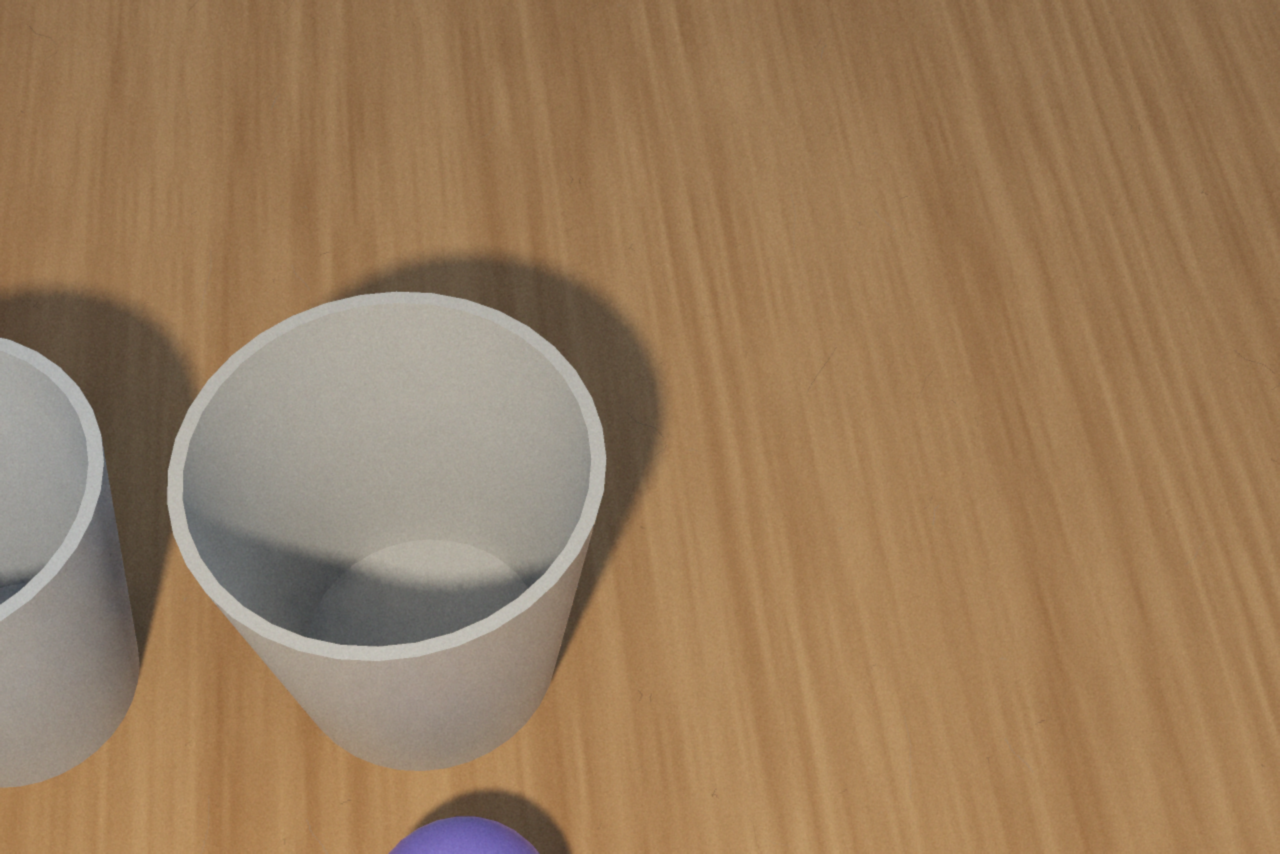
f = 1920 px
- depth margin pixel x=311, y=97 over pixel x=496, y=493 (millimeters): 107
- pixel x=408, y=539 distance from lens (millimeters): 464
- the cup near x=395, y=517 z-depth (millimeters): 457
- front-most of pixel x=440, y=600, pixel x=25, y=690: pixel x=25, y=690
